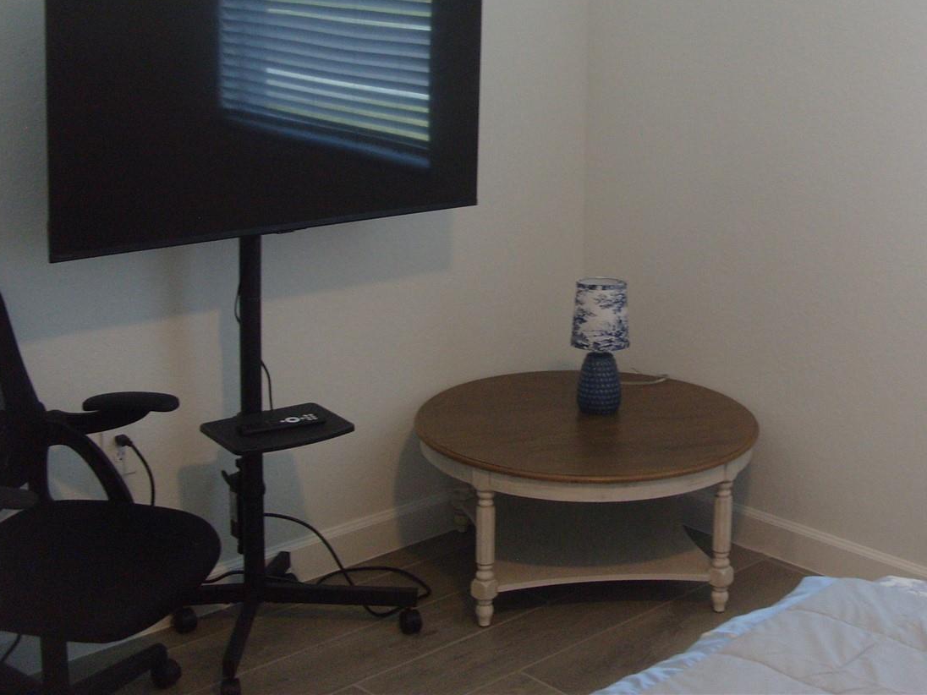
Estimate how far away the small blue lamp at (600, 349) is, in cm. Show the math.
Endpoints: (599, 278), (599, 415)
Actual size ≈ 37.5 cm
Apparent size = 415 - 278 = 137 px
Focal length ≈ 1370 px
Depth = focal length × actual size / apparent size = 1370 × 37.5 / 137 = 375.0 cm
